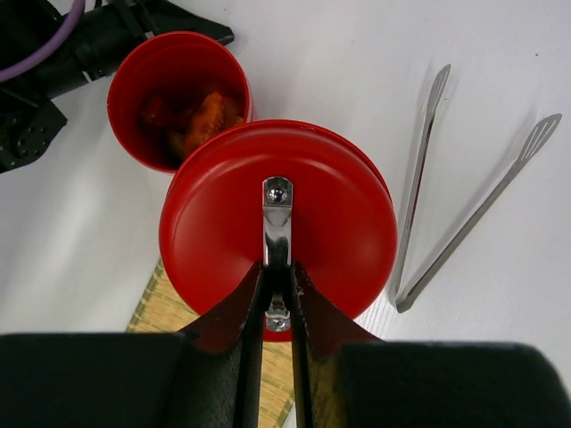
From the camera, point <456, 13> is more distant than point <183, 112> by 6.8 cm.
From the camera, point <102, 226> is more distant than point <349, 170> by 27.4 cm.
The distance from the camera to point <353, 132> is 40.3 cm.
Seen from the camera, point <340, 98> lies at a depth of 40.3 cm.
